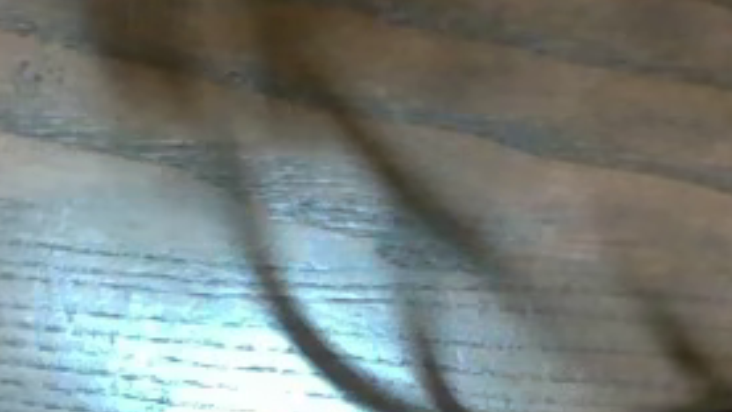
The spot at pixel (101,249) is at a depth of 133 mm.
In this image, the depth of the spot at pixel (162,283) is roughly 136 mm.
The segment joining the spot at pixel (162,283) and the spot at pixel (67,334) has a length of 19 mm.
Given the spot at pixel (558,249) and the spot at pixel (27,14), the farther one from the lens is the spot at pixel (558,249).
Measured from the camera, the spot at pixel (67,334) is 137 mm away.
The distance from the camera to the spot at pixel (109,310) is 137 mm.
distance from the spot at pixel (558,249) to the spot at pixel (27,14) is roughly 89 mm
